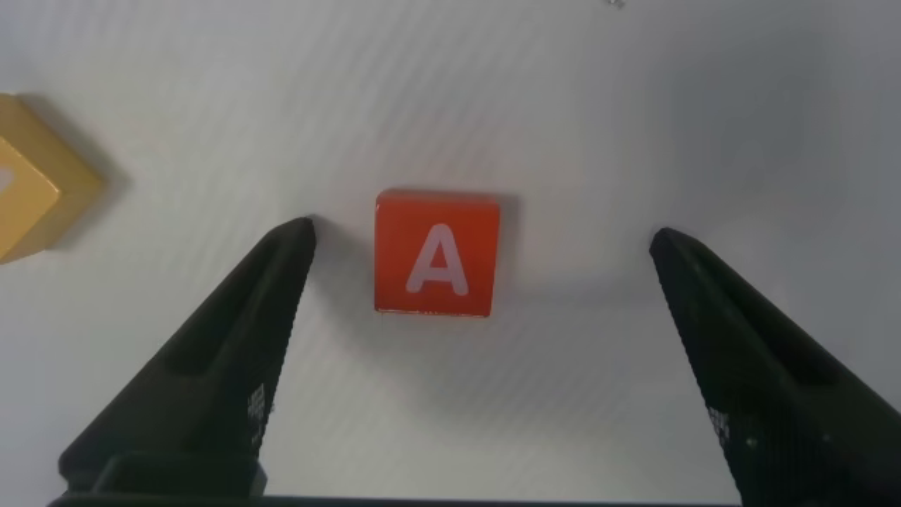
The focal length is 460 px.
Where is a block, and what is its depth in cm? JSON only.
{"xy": [437, 226], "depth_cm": 11.0}
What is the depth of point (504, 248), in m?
0.128
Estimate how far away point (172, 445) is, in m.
0.065
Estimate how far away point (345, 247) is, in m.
0.127
